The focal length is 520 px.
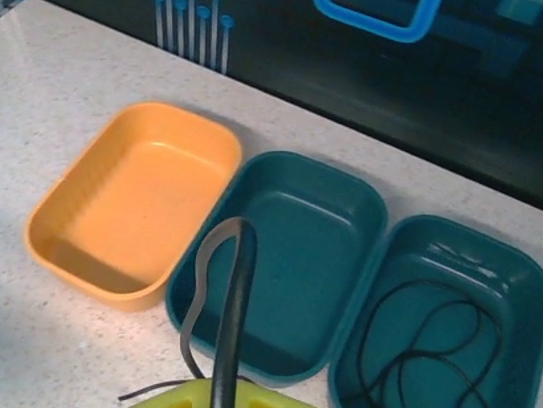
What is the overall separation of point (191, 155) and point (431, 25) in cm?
30.5

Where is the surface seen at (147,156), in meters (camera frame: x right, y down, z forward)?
(-0.156, -0.059, 0.641)

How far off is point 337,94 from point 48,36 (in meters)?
0.45

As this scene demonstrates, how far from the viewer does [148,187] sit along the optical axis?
61.7cm

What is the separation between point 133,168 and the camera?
2.063 feet

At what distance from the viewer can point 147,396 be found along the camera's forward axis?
0.48m

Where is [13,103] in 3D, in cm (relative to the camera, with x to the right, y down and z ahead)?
(-35.3, -13.8, 67.9)

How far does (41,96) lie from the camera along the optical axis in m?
0.69

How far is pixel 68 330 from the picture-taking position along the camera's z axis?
0.51 metres

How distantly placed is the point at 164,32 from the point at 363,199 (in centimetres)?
39.0

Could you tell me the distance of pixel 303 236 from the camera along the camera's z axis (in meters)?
0.60

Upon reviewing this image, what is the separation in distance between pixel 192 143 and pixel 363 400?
34.7 cm

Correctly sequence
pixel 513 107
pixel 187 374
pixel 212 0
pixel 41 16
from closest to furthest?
pixel 187 374, pixel 513 107, pixel 212 0, pixel 41 16

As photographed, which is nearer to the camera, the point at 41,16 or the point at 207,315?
the point at 207,315

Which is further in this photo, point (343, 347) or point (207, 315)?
point (207, 315)

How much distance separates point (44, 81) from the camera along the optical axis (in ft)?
2.32

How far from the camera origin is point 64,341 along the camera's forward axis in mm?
502
